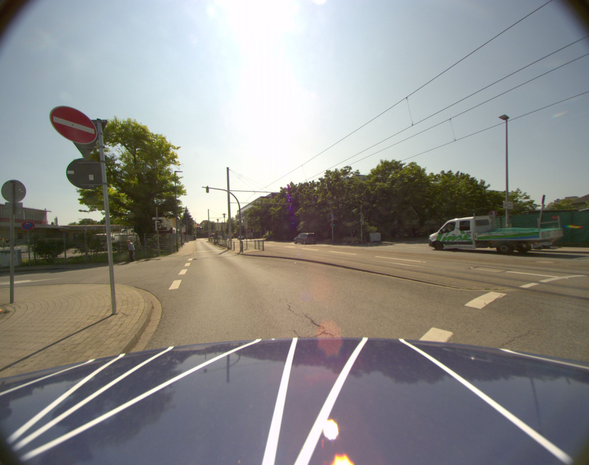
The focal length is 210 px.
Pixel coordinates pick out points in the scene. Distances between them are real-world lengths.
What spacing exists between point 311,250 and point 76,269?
16.2m

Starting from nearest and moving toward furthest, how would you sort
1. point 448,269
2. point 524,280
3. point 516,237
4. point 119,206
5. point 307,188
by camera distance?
point 524,280 → point 448,269 → point 516,237 → point 119,206 → point 307,188

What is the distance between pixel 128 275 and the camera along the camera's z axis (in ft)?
33.1

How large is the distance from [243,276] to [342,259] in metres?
6.17

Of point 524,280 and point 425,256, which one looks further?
point 425,256

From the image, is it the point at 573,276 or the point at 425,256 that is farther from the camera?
the point at 425,256

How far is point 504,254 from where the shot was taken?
12.4m

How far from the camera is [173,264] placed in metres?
13.7

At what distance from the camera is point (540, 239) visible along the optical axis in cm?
1012

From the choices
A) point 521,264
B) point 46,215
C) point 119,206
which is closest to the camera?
point 521,264

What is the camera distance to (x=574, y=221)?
12.6 metres

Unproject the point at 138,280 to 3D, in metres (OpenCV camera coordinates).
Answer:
(-6.76, 1.95, 8.88)

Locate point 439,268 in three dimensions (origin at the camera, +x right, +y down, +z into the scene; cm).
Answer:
(584, 136, 838)

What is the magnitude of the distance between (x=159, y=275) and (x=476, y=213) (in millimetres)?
47485

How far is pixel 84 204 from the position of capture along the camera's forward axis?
874 inches

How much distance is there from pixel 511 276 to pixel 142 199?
30.4 m

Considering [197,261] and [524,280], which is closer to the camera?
[524,280]

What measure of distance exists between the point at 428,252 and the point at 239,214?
16.5 meters

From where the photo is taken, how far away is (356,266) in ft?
31.9

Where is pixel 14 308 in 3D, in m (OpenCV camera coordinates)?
(-7.25, 1.91, 5.34)

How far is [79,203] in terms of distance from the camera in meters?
23.1

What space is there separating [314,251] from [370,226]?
19.5 m

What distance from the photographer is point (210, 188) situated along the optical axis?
1951 centimetres
